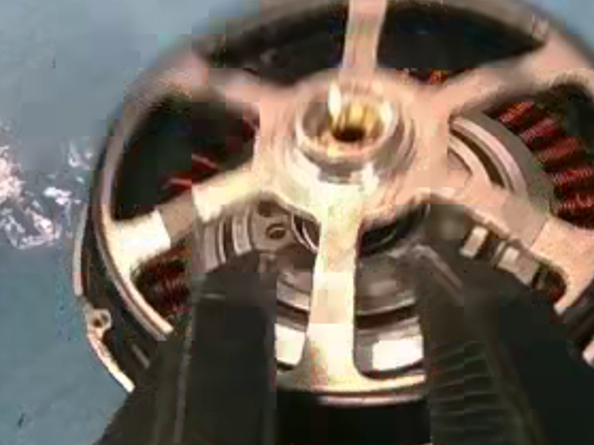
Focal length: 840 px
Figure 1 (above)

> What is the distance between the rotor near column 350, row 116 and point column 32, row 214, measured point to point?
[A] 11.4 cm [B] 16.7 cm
[A]
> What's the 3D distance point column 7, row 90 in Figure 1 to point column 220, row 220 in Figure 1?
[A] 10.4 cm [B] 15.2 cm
[B]
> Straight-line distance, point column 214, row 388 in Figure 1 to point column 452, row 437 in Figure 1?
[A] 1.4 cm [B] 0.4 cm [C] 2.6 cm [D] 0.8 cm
[C]
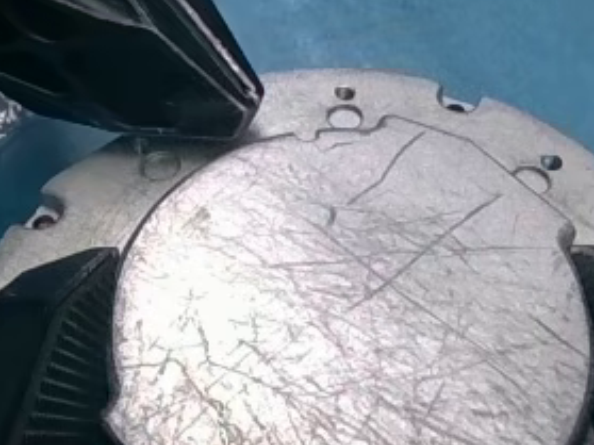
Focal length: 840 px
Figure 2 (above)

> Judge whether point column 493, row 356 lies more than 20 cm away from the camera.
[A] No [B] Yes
[A]
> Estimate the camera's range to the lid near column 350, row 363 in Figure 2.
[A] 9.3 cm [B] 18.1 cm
[A]
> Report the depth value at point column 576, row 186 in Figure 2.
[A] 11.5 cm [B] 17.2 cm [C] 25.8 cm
[A]
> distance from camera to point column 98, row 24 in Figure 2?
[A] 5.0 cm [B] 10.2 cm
[B]
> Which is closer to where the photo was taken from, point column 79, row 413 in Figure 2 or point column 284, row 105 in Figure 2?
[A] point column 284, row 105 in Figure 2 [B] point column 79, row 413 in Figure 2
[B]
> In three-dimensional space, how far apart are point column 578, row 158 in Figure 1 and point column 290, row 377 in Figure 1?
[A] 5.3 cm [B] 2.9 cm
[A]
